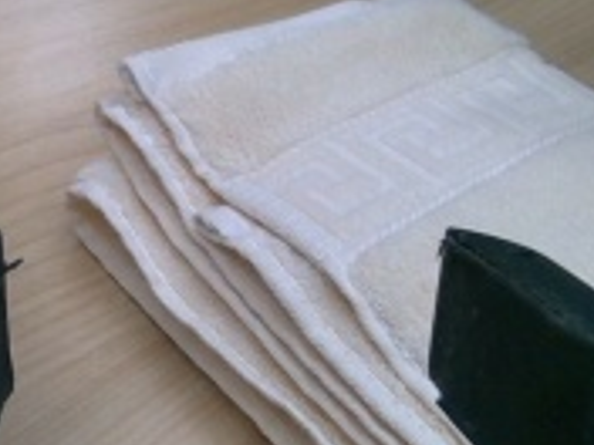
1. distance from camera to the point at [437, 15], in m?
0.292 meters
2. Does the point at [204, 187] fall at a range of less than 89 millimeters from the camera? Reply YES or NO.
NO
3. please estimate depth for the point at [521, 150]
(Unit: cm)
24.9 centimeters
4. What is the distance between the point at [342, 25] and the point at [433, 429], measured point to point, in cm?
15.1 centimeters
